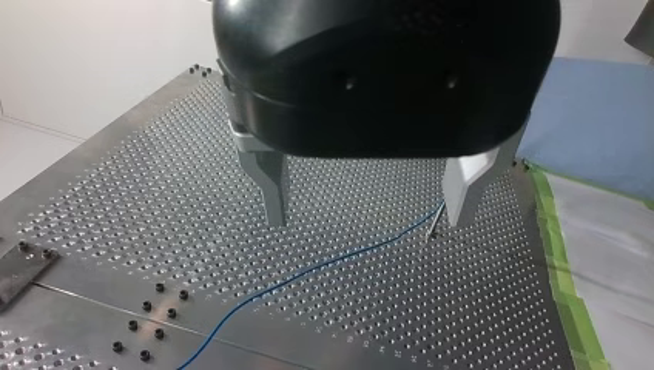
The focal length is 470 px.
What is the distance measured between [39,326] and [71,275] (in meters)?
0.07

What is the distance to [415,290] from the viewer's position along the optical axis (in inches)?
26.01

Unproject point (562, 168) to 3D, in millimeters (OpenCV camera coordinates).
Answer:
(595, -80, 1218)

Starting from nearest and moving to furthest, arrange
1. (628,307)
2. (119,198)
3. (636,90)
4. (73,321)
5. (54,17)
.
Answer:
1. (73,321)
2. (119,198)
3. (628,307)
4. (636,90)
5. (54,17)

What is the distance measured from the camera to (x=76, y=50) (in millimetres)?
1694

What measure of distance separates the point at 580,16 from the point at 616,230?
87.0 cm

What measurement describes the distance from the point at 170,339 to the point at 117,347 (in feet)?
0.17

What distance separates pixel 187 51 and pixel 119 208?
110.6 centimetres

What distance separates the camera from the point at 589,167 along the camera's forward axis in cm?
121.4

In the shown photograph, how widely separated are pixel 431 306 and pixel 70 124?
178.0cm

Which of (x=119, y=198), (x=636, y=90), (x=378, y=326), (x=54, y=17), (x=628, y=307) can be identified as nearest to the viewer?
(x=378, y=326)

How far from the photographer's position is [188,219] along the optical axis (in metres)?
0.68

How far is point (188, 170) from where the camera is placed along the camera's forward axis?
772 mm

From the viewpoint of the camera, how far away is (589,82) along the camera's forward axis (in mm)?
1352

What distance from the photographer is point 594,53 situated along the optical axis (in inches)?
60.56

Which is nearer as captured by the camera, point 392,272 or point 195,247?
point 195,247

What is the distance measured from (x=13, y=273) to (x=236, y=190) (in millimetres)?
322

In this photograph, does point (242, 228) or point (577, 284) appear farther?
point (577, 284)

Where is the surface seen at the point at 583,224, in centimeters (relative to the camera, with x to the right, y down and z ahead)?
(49.6, 4.9, 92.9)

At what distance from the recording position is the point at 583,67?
1.38 meters

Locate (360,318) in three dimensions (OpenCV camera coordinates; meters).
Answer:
(0.035, 0.151, 0.597)

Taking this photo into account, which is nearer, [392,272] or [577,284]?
[392,272]

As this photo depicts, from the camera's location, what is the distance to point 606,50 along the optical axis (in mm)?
1527
